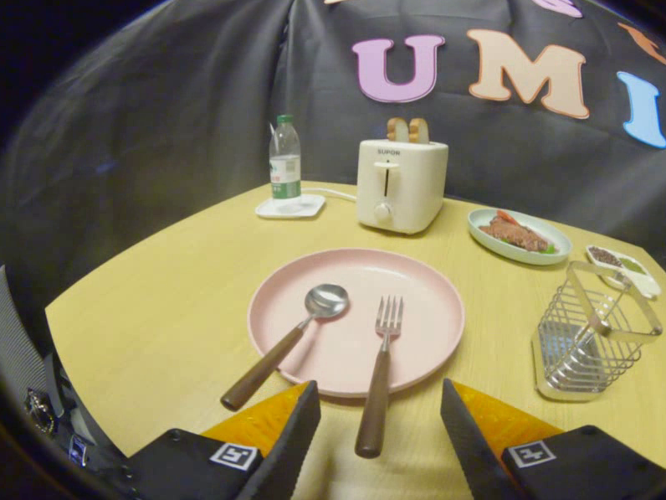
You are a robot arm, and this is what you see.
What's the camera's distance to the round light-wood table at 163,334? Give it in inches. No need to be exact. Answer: 11in.
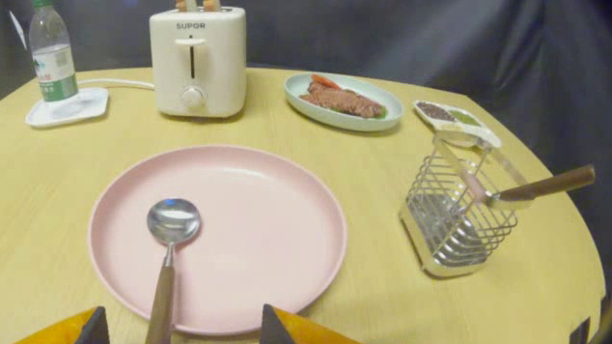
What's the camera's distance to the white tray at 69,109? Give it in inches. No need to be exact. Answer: 16in.
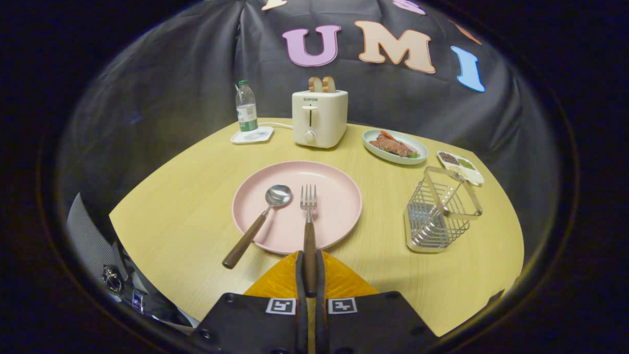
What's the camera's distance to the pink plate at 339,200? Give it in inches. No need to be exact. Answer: 12in.
